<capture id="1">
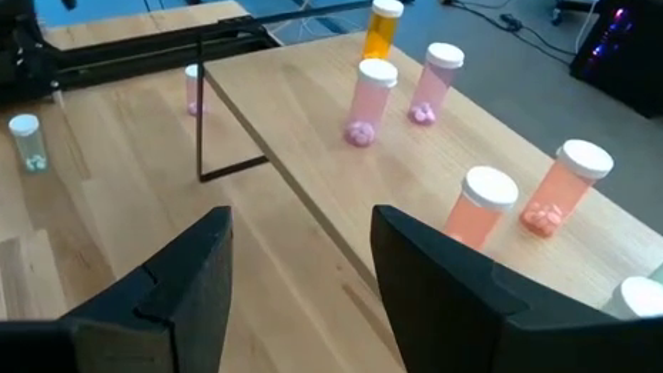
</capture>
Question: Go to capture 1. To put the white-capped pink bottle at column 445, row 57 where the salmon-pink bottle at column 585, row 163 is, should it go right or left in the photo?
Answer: Right.

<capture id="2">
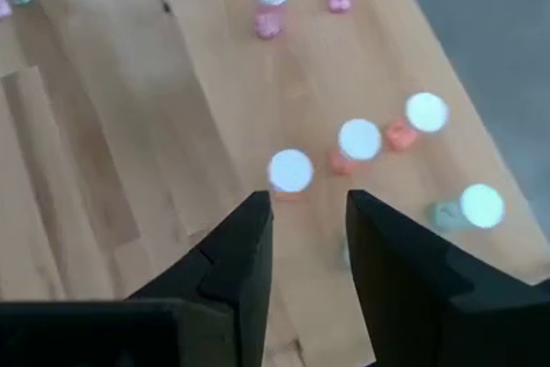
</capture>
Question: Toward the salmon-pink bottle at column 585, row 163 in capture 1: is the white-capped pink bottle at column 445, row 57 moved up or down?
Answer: Down.

